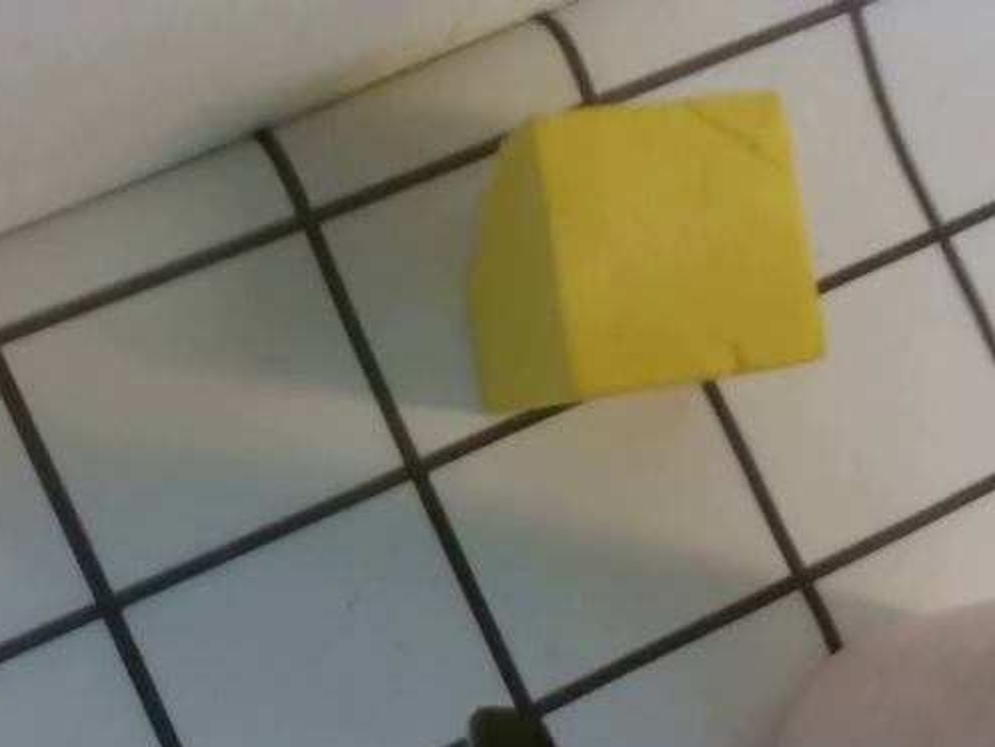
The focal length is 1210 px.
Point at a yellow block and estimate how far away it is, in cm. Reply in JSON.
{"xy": [645, 241], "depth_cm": 18.3}
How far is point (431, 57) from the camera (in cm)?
23.3
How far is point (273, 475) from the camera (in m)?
0.218
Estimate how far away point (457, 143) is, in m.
0.232
